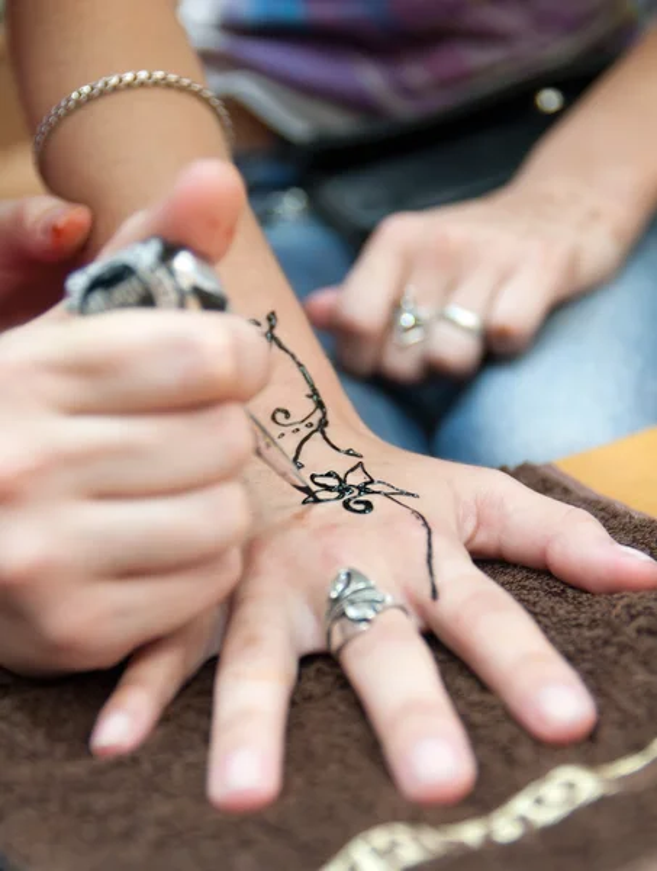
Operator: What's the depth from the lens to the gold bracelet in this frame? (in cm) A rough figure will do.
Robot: about 49 cm
